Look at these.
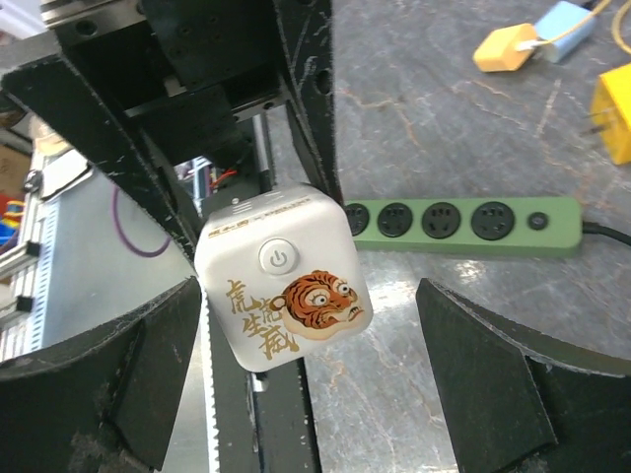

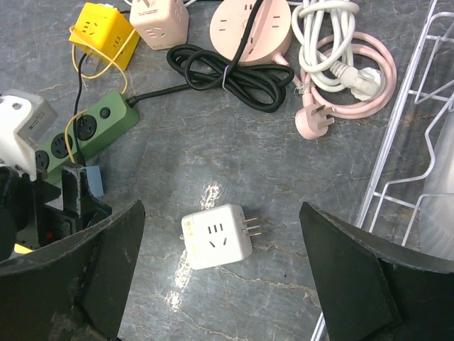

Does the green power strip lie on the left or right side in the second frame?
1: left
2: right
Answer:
1
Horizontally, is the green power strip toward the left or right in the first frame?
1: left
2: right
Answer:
2
